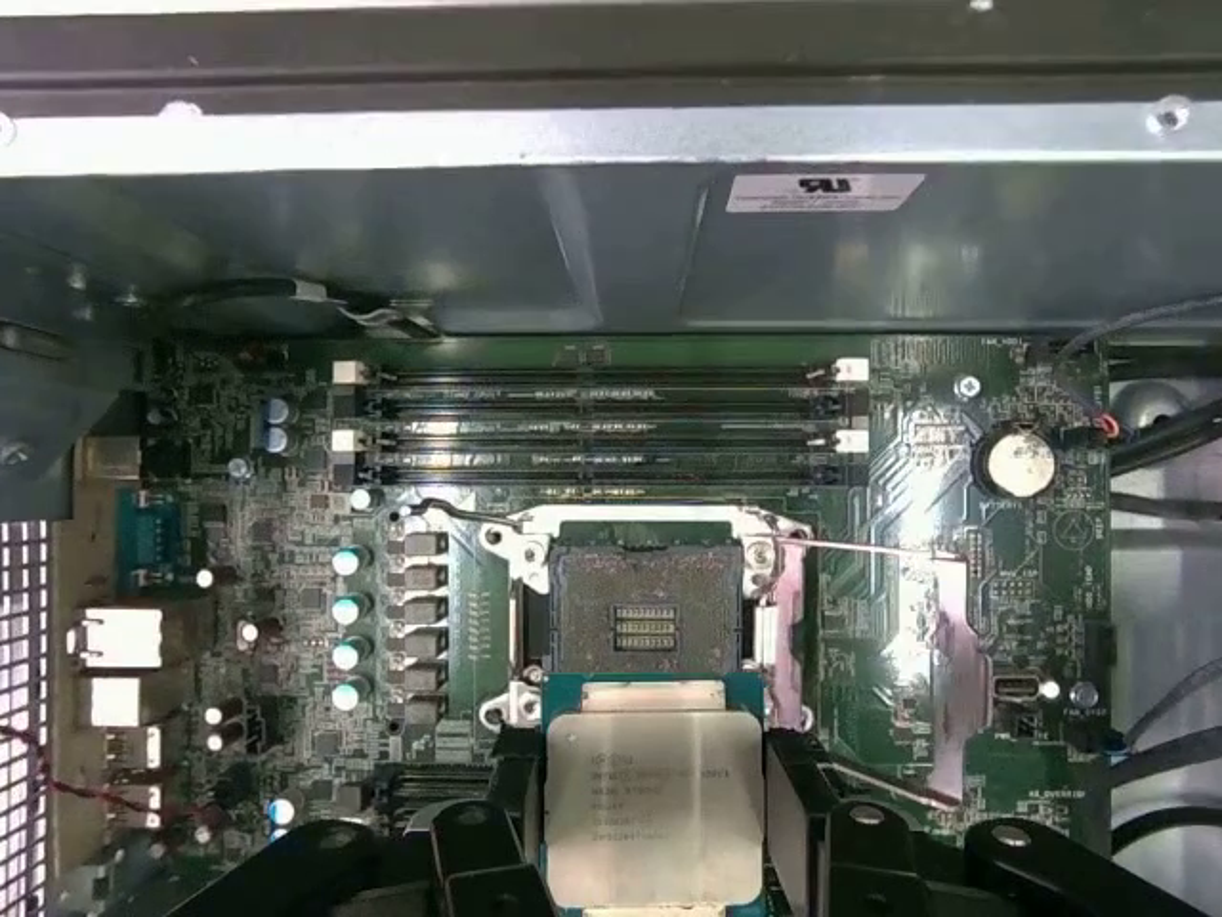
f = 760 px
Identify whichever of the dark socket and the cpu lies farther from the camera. The dark socket.
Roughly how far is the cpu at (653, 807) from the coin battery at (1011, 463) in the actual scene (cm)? Roughly 15 cm.
